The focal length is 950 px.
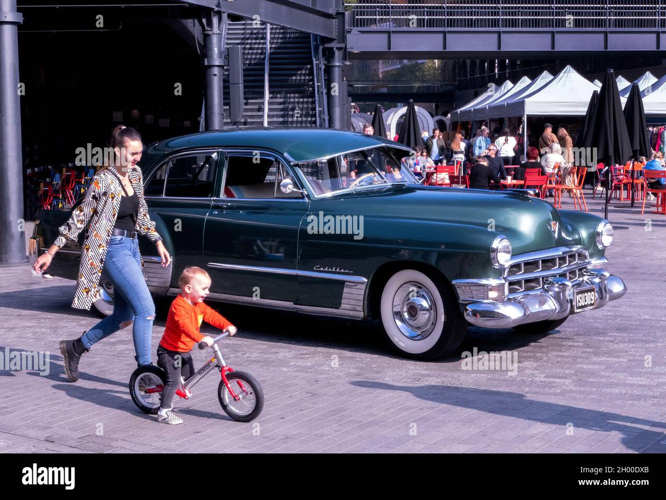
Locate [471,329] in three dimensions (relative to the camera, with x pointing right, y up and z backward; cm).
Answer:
(126, -72, -859)

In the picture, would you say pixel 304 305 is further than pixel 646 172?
No

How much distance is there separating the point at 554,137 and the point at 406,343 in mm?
17651

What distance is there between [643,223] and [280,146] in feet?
38.8

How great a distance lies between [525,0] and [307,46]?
1818 centimetres

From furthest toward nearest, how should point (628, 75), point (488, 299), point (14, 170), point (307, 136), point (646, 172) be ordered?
1. point (628, 75)
2. point (646, 172)
3. point (14, 170)
4. point (307, 136)
5. point (488, 299)

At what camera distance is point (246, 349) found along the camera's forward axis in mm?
7717

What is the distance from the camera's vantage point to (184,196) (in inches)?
334

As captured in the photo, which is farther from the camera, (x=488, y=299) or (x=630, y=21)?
(x=630, y=21)

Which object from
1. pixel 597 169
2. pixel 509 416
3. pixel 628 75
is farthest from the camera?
pixel 628 75

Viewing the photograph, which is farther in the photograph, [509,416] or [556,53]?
[556,53]

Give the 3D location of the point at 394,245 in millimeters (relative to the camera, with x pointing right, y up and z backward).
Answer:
(458, 37, -7128)

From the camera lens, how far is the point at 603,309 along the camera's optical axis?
30.6 feet

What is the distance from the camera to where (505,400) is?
5.96 metres

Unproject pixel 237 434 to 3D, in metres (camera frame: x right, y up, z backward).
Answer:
(-0.53, -1.03, -5.31)

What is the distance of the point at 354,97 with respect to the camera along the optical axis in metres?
79.7

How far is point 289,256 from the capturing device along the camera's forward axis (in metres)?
7.69

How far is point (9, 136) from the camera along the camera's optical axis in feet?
41.9

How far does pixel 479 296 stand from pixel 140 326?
7.90 feet

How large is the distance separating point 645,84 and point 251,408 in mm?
26609

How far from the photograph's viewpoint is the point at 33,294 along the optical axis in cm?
1060

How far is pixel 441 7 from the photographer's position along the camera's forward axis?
41.1 m
